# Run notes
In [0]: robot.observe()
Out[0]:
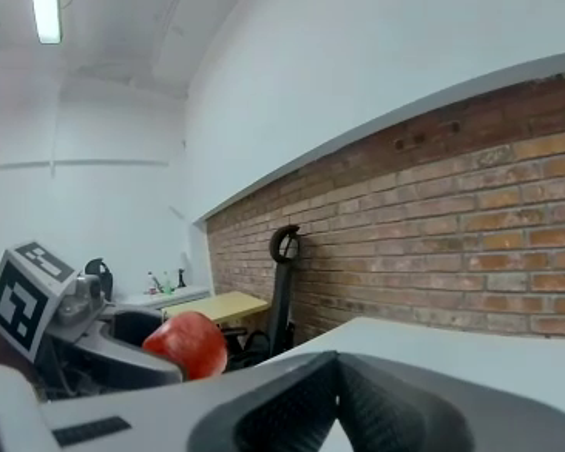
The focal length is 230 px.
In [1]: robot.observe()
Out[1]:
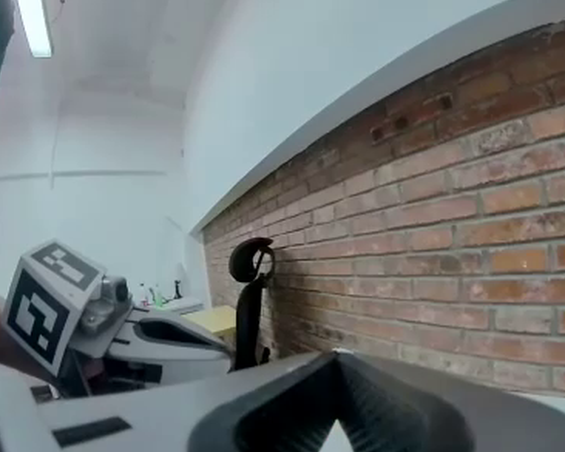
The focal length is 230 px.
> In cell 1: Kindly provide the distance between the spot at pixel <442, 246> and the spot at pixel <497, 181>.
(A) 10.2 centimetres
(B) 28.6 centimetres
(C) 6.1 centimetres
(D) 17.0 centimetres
(D)
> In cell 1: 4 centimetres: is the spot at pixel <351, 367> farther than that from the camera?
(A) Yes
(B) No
(A)
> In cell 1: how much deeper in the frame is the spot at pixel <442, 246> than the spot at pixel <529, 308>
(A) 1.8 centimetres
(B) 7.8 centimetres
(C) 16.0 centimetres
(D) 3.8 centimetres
(C)
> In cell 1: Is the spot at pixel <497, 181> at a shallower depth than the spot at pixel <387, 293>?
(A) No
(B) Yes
(B)
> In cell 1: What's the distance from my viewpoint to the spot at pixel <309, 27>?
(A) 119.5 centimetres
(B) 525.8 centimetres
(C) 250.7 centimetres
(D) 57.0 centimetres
(D)
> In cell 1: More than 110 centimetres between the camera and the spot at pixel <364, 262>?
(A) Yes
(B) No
(B)
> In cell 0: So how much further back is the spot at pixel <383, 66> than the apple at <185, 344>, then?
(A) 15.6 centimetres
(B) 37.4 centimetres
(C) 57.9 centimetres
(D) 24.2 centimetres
(B)
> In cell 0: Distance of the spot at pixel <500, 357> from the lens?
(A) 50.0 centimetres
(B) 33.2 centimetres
(B)
